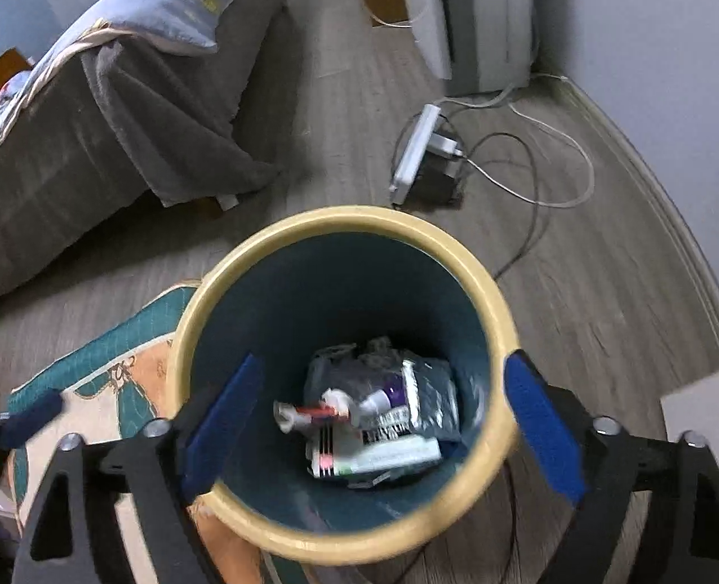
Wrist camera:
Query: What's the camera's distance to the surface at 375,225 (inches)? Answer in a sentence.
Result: From the viewpoint of this photo, the surface at 375,225 is 10.3 in away.
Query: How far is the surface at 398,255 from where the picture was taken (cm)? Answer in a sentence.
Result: The surface at 398,255 appears at a camera distance of 27.4 cm.
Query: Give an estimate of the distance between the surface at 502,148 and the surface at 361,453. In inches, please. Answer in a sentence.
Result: Measured in 3D, the distance from the surface at 502,148 to the surface at 361,453 is 23.6 in.
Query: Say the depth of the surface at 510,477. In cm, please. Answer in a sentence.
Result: From the viewpoint of this photo, the surface at 510,477 is 36.4 cm away.
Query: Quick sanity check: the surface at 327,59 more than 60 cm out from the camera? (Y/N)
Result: Y
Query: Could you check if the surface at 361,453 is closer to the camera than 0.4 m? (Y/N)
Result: Y
